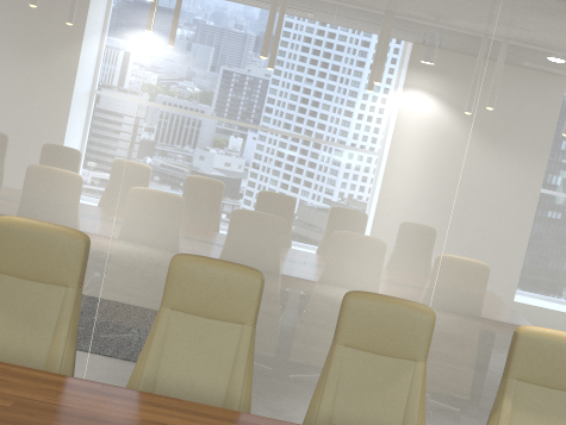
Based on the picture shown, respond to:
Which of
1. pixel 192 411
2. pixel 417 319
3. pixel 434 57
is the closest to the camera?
pixel 192 411

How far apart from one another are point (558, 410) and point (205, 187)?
266cm

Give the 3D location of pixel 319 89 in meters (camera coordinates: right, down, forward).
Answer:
(0.22, -0.73, 6.42)

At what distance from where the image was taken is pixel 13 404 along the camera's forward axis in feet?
12.1

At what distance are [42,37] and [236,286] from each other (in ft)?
8.29

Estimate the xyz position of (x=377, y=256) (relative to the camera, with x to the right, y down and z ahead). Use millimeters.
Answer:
(579, 271, 6468)

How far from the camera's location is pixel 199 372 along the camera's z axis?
4.68m

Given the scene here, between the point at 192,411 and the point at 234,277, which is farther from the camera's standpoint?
the point at 234,277

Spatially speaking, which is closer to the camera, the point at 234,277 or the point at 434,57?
the point at 234,277

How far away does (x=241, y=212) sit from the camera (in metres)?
6.48

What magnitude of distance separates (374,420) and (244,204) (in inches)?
85.4

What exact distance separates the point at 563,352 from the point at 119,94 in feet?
10.3

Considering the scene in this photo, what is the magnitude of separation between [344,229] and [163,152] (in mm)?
1190

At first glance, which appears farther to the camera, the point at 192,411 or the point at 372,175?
the point at 372,175

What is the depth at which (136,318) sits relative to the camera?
21.5 feet

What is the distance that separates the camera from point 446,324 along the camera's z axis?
648 cm

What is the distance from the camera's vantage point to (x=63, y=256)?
4730 mm

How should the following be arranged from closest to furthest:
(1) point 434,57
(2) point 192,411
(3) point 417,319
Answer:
(2) point 192,411 → (3) point 417,319 → (1) point 434,57

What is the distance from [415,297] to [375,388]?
1857 millimetres

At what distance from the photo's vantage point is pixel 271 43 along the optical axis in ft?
21.0

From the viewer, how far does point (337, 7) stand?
6385 mm

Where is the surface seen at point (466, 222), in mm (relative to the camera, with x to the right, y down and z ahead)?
(1124, 58, 6437)

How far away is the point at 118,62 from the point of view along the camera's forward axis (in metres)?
6.45
